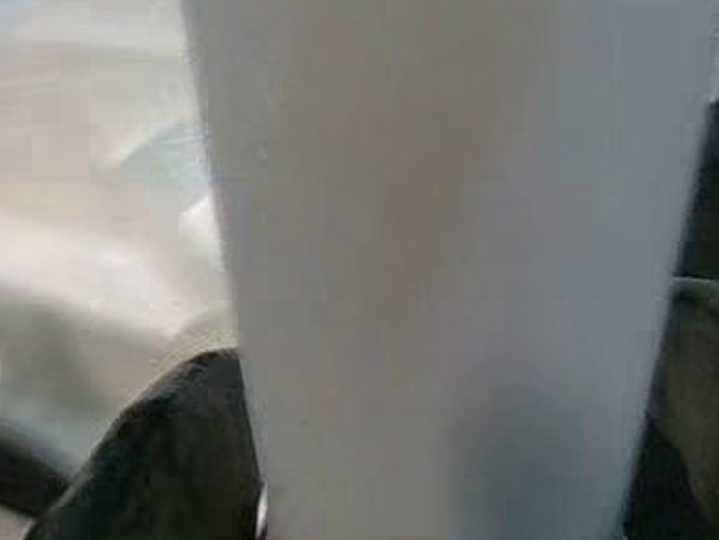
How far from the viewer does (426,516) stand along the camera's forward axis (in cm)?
6.0

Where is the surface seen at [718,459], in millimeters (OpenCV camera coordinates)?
(34, 18, 69)

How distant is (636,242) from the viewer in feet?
0.185

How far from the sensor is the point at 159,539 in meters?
0.062

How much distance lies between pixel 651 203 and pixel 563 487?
2.5 cm

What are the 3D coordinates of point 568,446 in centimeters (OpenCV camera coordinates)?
(1.7, 1.5, 6.2)

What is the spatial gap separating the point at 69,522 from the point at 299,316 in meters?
0.026

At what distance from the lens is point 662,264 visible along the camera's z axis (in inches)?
2.45

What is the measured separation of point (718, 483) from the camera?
0.227 ft

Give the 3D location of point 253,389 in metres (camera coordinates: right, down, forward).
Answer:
(-0.009, 0.011, 0.068)

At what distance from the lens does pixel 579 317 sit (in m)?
0.057

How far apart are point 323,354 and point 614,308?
0.023 meters

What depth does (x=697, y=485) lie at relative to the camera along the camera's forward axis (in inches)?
2.80

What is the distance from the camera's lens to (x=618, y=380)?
0.064 m

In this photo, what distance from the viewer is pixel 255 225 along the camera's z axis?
0.187ft

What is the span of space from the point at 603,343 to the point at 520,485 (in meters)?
0.013

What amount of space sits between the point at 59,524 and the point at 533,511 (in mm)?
39

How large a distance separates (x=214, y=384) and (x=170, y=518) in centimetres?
1.5
